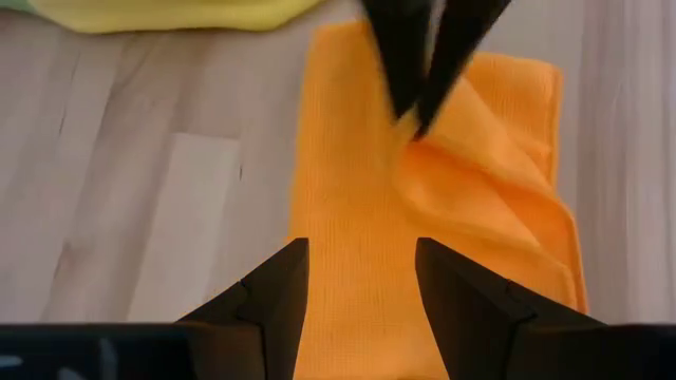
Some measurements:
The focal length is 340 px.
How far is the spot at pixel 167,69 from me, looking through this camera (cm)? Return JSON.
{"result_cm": 22.3}
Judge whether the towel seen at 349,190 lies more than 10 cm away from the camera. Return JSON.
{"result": true}
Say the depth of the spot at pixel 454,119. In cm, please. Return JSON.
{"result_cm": 18.2}
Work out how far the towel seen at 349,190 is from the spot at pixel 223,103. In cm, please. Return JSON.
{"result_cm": 10.1}
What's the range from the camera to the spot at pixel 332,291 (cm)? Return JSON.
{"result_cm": 17.1}
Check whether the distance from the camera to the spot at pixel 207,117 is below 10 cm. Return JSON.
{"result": false}
